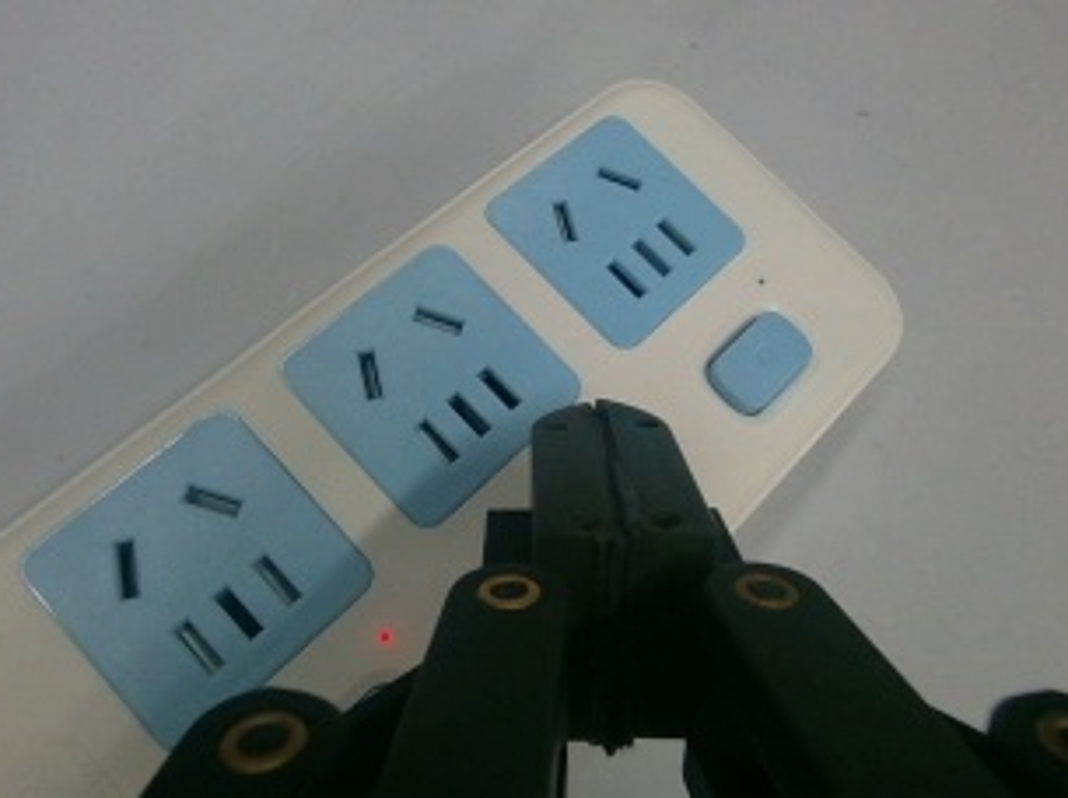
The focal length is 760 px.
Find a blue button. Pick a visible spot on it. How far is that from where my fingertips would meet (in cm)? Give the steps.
Where the fingertips would meet: pixel (590, 470), depth ≈ 11.4 cm
Blue button: pixel (754, 362), depth ≈ 12.5 cm
Ahead = object depth − fingertip depth = 12.5 − 11.4 = 1.1 cm
Right of the fingertips ≈ 2.8 cm
Down from the fingertips ≈ -1.7 cm
Distance = √(ahead² + right² + down²) = √(1.1² + 2.8² + (-1.7)²) = 3.5 cm
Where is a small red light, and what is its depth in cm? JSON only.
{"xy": [386, 635], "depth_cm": 10.5}
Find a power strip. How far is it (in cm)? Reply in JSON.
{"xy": [358, 421], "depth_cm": 11.3}
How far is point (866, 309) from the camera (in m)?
0.134
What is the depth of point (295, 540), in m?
0.107
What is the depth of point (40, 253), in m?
0.145
